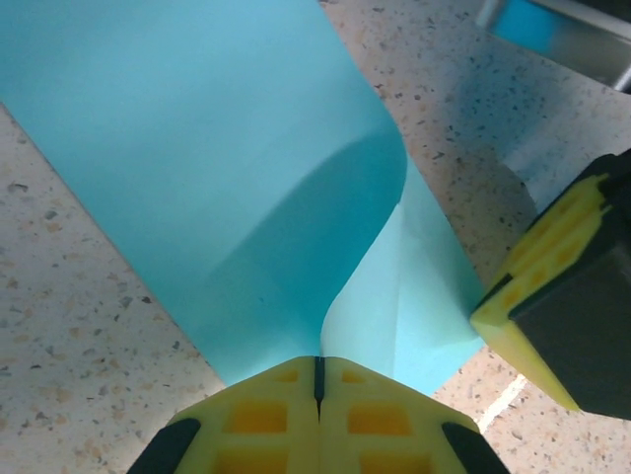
How far would I have to move to get from the surface at (430, 305) to the surface at (326, 49) in a straight line? Reply in plain English. My estimate is 9.8 centimeters.
Let me know whether the surface at (326, 49) is farther from the camera than 20 centimeters. no
What's the depth of the surface at (234, 241) in this frame? Reply in plain English. Close to 12.2 centimeters.
How far away from the viewer does the surface at (430, 305) sit? Reply in plain English. The depth is 14.4 centimeters.
Guess how far the surface at (463, 347) is from the lens. Reply in plain English. Roughly 14.9 centimeters from the viewpoint.
Quick check: how far is the surface at (545, 281) from the surface at (241, 396)? Reply in plain English. The distance is about 8.4 centimeters.
What depth would a depth sensor at the camera report for the surface at (545, 281)? Reply in plain English. 10.3 centimeters.
